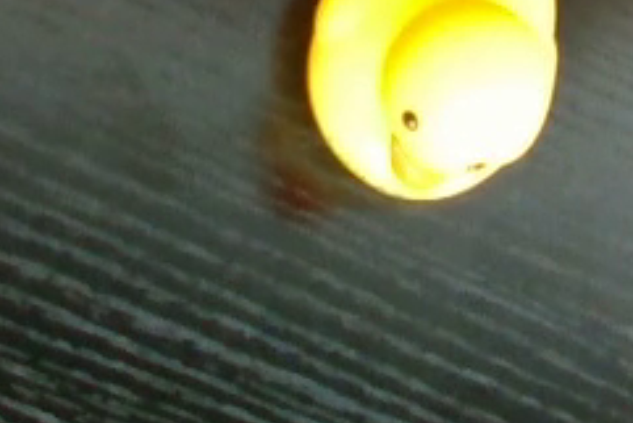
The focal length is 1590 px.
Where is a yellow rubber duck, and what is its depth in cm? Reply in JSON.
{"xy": [434, 56], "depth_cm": 26.6}
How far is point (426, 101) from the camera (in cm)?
26.6
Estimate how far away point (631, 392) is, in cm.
32.9
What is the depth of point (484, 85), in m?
0.266
